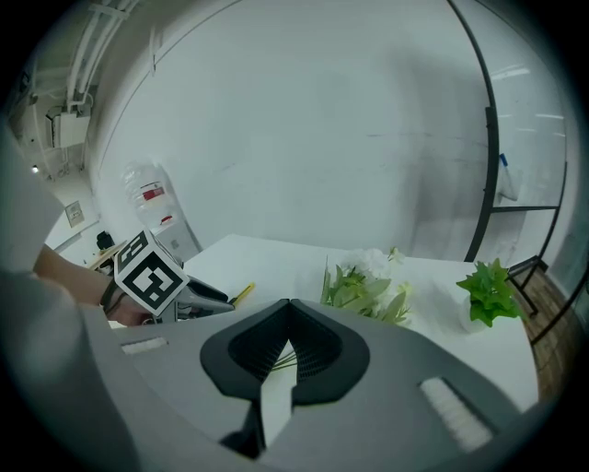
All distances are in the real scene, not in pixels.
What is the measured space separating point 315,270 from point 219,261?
305 millimetres

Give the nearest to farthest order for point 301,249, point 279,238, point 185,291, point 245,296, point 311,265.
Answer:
point 185,291
point 245,296
point 311,265
point 301,249
point 279,238

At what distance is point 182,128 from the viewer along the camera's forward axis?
576 mm

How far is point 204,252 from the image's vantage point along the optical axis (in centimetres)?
48.3

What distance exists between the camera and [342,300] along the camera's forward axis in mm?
153

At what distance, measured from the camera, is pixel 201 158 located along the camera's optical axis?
649mm

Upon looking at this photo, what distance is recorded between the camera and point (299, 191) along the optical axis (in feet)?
2.07

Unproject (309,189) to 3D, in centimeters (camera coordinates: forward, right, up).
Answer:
(61.7, 7.4, 20.2)

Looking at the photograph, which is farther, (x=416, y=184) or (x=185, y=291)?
(x=416, y=184)

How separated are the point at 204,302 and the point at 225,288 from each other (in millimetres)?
129

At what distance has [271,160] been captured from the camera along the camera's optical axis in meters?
0.59

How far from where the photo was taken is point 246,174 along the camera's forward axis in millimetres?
646

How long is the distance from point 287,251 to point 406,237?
638 mm

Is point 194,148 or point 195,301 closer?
point 195,301

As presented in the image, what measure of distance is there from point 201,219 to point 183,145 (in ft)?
1.64

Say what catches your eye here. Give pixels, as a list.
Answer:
- small green plant [489,291]

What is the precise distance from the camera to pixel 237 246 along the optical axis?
0.47 m

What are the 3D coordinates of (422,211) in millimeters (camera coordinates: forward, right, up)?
(524, 624, 106)
